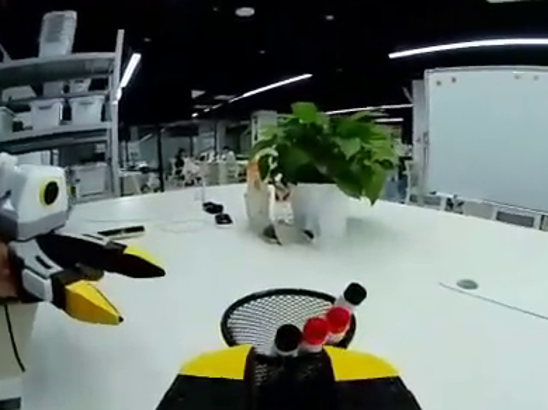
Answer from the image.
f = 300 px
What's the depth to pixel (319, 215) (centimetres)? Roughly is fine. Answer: 73
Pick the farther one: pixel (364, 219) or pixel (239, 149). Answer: pixel (239, 149)
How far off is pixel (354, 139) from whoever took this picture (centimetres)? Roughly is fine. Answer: 63
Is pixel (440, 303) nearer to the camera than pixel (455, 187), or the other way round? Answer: pixel (440, 303)
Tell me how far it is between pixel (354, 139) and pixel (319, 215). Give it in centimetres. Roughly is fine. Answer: 21
